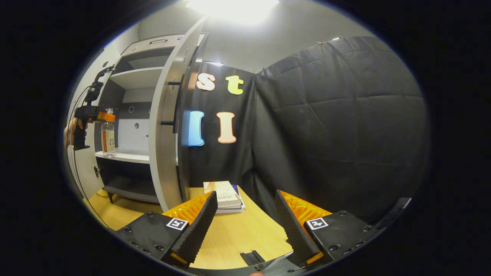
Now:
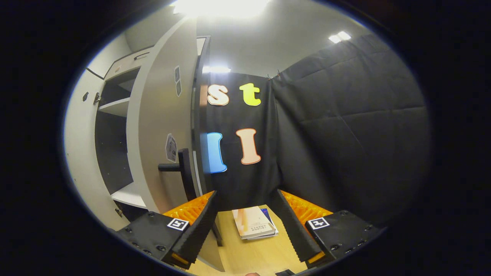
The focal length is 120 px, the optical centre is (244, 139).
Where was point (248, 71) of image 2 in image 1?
[237, 65]
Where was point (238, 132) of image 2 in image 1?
[218, 114]
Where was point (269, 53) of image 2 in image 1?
[259, 52]
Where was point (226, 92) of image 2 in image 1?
[213, 81]
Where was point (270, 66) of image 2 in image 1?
[256, 63]
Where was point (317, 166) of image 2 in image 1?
[286, 148]
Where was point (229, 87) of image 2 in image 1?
[217, 77]
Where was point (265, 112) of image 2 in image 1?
[245, 101]
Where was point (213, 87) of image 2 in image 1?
[202, 75]
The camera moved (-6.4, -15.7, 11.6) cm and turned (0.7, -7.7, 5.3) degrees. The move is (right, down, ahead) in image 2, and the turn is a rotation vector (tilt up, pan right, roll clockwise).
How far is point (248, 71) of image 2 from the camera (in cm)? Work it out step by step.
In image 1: (237, 65)
Lens distortion: too large to triangulate
Depth ≈ 109.9 cm
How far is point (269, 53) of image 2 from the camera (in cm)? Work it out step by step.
In image 1: (259, 52)
Lens distortion: too large to triangulate
Depth ≈ 105.2 cm
